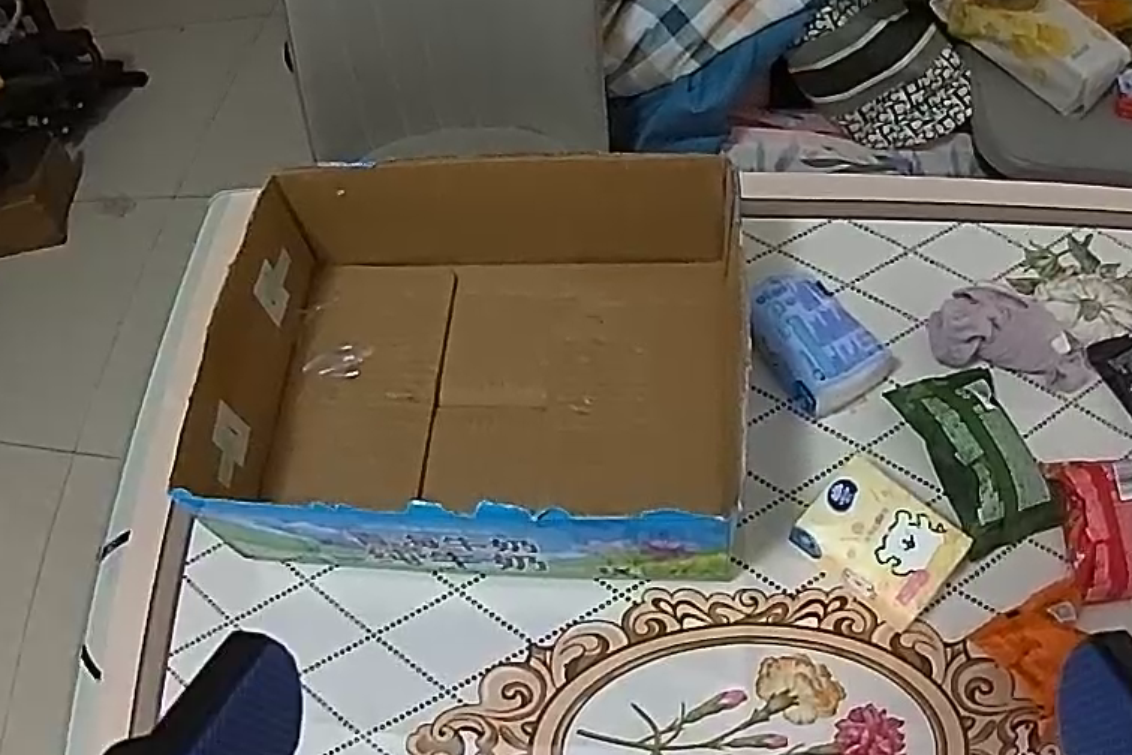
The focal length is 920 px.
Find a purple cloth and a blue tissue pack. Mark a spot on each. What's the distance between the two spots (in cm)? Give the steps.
Purple cloth: pixel (1002, 331), depth ≈ 62.2 cm
Blue tissue pack: pixel (818, 342), depth ≈ 60.3 cm
Offset in the image plane ≈ 13.7 cm
Depth offset = 62.2 − 60.3 = 1.9 cm
Distance = √(offset in the image plane² + depth offset²) = √(13.7² + 1.9²) = 13.8 cm
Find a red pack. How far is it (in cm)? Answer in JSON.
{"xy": [1110, 529], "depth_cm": 53.4}
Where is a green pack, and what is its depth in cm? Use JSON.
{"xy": [975, 454], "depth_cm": 55.7}
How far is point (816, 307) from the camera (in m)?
0.62
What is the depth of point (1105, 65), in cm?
110.8
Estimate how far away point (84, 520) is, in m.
1.32
